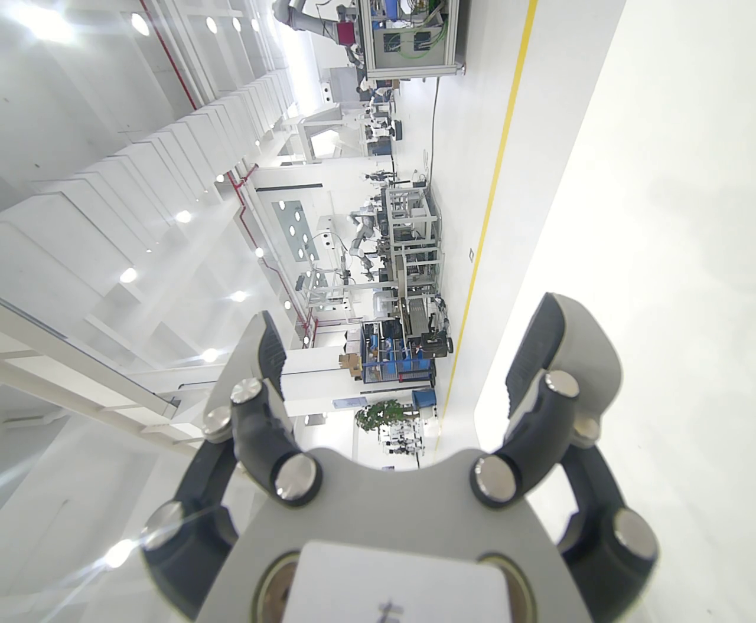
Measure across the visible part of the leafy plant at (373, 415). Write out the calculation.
Real size ≈ 113.5 cm
Opposite edges: (356, 422), (403, 406)
Size in pixels = sqrt((403 - 356)^2 + (422 - 406)^2) = 50 px
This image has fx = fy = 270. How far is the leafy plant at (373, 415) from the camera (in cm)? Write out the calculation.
Distance = focal length * real size / size in pixels = 270 * 113.5 / 50 = 612.9 cm
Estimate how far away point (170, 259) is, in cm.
389.8
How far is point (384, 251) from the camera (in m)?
4.392
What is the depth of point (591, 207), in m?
0.293
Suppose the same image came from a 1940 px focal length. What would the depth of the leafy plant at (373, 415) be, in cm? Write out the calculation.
Distance = focal length * real size / size in pixels = 1940 * 113.5 / 50 = 4403.8 cm
